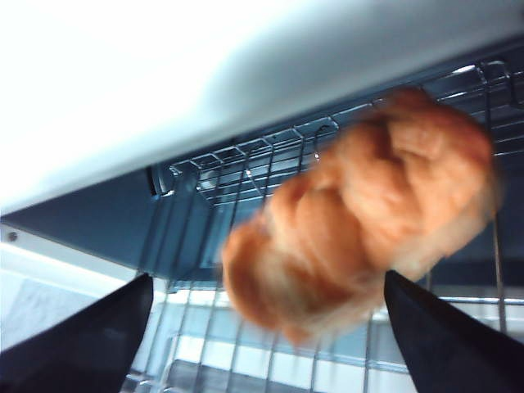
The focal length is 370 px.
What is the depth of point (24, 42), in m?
0.089
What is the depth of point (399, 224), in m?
0.120
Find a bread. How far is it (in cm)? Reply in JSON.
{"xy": [368, 222], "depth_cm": 12.4}
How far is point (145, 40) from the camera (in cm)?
7.0
